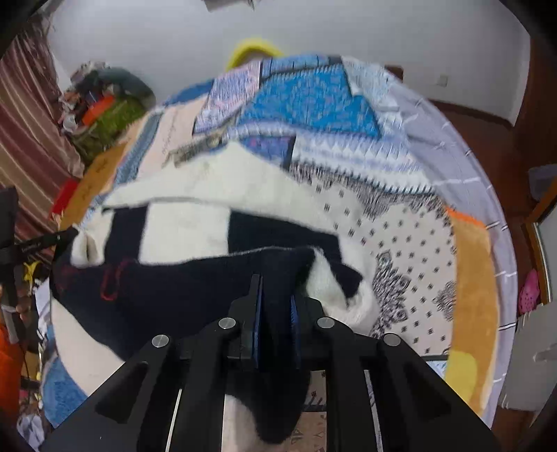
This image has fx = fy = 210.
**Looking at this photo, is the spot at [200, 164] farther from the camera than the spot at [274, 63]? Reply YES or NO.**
NO

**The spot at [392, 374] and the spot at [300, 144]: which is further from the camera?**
When the spot at [392, 374] and the spot at [300, 144] are compared by camera distance, the farther is the spot at [300, 144].

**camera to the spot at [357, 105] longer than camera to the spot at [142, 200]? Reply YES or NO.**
YES

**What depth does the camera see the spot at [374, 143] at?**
From the lens, the spot at [374, 143] is about 29.5 centimeters away.

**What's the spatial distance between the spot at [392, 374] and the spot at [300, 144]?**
Going straight from the spot at [392, 374] to the spot at [300, 144] covers 29.0 centimeters.

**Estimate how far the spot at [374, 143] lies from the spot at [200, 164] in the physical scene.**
The distance from the spot at [200, 164] to the spot at [374, 143] is 26.4 centimeters.

